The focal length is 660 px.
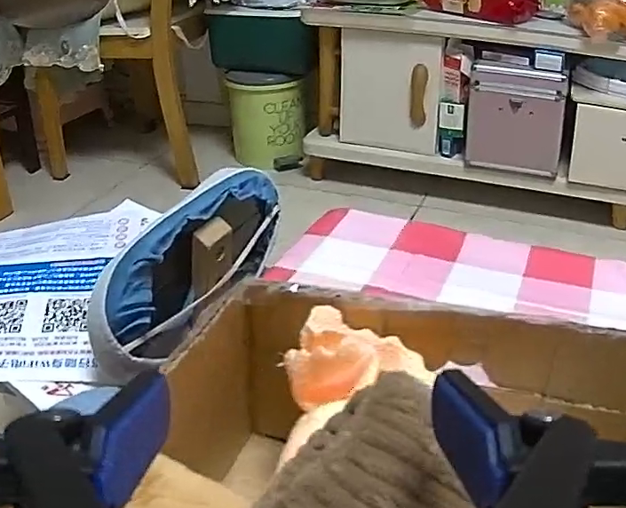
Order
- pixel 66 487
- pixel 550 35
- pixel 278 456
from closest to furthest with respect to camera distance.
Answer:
pixel 66 487, pixel 278 456, pixel 550 35

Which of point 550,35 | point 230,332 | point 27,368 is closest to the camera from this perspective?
point 230,332

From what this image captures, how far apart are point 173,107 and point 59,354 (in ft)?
3.49

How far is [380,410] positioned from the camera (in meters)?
0.18

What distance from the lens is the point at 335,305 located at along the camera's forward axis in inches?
11.07

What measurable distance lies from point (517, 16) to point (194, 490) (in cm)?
127.7

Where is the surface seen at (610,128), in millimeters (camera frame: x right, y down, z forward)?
(605, -251, 1235)

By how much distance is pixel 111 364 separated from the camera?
50.3 cm

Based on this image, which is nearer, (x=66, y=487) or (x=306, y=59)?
(x=66, y=487)

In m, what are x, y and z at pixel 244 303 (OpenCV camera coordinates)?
(-0.030, 0.022, 0.293)

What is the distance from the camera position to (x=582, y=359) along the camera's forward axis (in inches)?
10.11

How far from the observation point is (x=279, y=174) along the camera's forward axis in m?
1.65

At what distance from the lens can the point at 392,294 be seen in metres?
0.46

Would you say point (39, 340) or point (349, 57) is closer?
point (39, 340)

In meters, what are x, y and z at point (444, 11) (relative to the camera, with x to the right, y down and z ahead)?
(0.280, -0.512, 1.320)

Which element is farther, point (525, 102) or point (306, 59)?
point (306, 59)

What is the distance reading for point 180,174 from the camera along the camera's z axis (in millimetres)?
1600

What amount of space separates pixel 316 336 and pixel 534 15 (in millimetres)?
1256

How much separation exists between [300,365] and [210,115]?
1.71 meters

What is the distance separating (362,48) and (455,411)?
4.512 feet

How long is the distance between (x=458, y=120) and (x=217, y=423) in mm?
1211

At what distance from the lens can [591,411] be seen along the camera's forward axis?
26.1 centimetres

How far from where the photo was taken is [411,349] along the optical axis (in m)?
0.28
